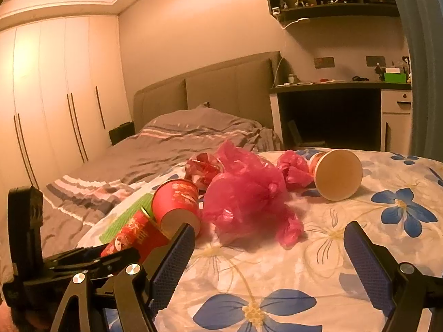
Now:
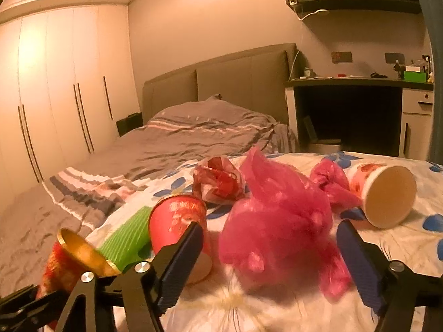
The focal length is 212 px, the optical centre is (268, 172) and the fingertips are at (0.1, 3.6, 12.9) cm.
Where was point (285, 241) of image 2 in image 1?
[248, 202]
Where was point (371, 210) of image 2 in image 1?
[322, 186]
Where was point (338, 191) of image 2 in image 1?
[296, 172]
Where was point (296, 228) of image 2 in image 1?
[256, 193]
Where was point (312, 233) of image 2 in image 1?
[269, 197]
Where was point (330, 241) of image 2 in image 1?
[286, 207]
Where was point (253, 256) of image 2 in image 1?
[225, 211]
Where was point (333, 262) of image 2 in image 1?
[288, 221]
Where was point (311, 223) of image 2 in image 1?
[268, 190]
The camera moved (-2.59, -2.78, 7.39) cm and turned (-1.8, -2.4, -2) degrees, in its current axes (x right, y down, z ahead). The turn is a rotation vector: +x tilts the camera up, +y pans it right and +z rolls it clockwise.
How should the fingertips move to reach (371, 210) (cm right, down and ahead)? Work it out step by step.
Match in image 1: (322, 186)
Lens distortion: too large to triangulate
Depth ≈ 20.2 cm
Right of the camera ≈ 10.9 cm
Down from the camera ≈ 4.0 cm
Offset = (right, down, depth) − fingertips = (10.9, 4.0, 20.2) − (0.1, 3.6, 12.9) = (10.8, 0.4, 7.3) cm
If I closed now, would that point be between the fingertips? no
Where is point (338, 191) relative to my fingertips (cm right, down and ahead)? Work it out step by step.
Match in image 1: (296, 172)
Lens distortion: too large to triangulate
Depth ≈ 23.9 cm
Right of the camera ≈ 8.2 cm
Down from the camera ≈ 2.2 cm
Offset = (right, down, depth) − fingertips = (8.2, 2.2, 23.9) − (0.1, 3.6, 12.9) = (8.1, -1.4, 11.0) cm
If I closed now, would that point be between the fingertips? no
